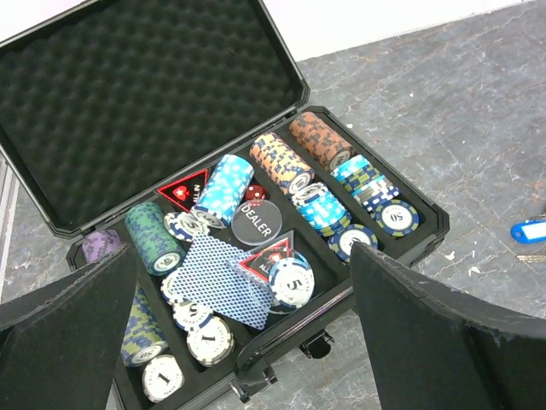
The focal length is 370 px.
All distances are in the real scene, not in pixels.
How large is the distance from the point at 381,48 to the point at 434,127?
167 mm

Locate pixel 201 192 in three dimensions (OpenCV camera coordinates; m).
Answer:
(-0.077, -0.013, 0.392)

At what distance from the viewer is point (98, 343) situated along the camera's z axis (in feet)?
0.352

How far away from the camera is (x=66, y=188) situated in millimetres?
393

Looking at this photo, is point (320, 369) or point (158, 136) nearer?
point (320, 369)

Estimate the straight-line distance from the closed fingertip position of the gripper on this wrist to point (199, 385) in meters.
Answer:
0.193

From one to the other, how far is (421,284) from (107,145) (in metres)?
0.388

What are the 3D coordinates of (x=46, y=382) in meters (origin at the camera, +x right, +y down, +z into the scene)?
(-0.051, 0.040, 0.079)

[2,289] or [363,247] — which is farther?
[2,289]

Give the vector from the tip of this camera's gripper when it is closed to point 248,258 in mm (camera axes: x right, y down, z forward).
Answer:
(-10, 29, 185)

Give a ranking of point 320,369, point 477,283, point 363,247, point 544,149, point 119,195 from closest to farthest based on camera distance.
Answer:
1. point 363,247
2. point 320,369
3. point 477,283
4. point 119,195
5. point 544,149

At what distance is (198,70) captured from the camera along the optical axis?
0.428m

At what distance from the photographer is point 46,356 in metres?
0.079

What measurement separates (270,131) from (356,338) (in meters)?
0.238

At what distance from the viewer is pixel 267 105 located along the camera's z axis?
44.9 centimetres

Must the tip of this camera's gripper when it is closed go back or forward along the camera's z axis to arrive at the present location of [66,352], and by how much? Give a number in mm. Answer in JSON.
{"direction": "back", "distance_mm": 61}

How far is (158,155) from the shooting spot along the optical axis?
1.374 ft

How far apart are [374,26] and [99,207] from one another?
18.71 inches

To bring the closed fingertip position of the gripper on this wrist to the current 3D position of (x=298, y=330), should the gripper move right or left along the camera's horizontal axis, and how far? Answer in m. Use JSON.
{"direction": "right", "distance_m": 0.030}

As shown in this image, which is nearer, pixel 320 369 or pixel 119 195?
pixel 320 369

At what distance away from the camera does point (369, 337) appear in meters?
0.131

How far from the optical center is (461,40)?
1.818 feet

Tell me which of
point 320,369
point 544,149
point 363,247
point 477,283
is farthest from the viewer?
point 544,149

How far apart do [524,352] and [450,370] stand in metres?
0.024

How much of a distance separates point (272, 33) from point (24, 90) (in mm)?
284

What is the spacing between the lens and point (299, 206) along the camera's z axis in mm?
368

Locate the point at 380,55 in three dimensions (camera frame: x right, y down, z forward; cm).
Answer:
(15.8, -21.9, 55.3)
